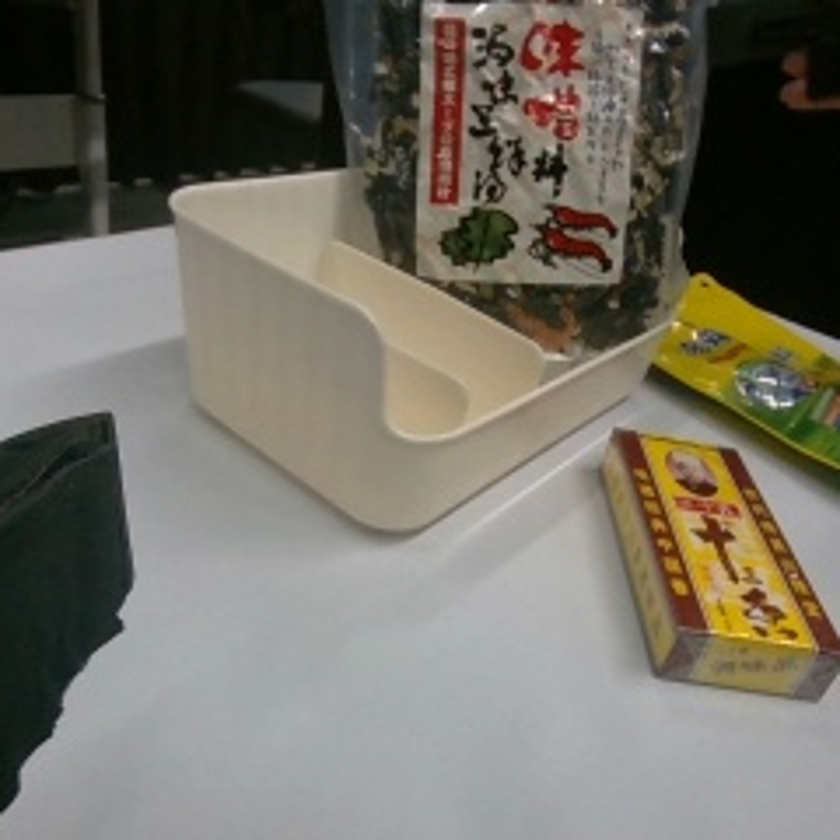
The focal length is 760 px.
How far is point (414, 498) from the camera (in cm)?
27.1
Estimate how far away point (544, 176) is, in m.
0.344
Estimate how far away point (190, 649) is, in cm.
22.7
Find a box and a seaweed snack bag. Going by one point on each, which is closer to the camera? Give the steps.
Box: at (740, 631), depth ≈ 24.2 cm
Seaweed snack bag: at (523, 113), depth ≈ 33.6 cm
Depths: 24.2 < 33.6
Closer: box
